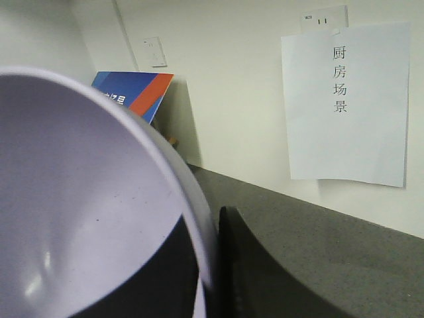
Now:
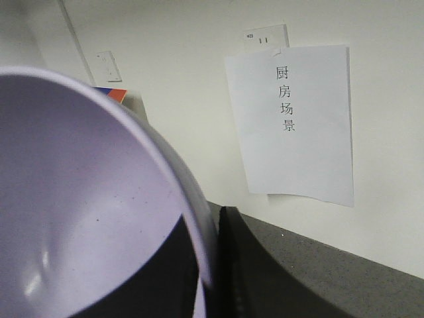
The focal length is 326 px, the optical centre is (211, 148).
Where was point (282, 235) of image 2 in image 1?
[326, 214]
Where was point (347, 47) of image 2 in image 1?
[411, 25]
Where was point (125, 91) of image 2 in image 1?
[172, 75]
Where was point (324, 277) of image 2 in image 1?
[372, 251]
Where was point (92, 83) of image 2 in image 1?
[135, 69]
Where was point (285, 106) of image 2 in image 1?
[338, 86]
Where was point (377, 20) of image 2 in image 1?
out of view
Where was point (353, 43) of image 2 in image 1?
[415, 22]
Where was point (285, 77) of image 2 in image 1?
[341, 57]
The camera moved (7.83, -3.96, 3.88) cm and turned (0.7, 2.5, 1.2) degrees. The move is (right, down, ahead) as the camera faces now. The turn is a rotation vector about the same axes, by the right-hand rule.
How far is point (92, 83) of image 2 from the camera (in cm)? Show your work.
Match in image 1: (135, 69)
Lens distortion: small
With the camera's turn undone = (135, 69) rotated by (-0.7, -2.5, -1.2) degrees = (118, 74)
Disparity in x = 118 - 92 = 26 px
Pixels from centre = 118 - 211 = -93 px
Depth = (focal length * move right - pixels from centre * move ahead) / disparity = (326 * 7.83 - (-93) * 3.88) / 26 = (2552.58 - (-360.84)) / 26 = 2913.42 / 26 = 112.1 cm
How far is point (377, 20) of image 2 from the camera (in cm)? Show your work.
Match in image 1: out of view, so can't triangulate
Estimated depth ≈ 43.7 cm
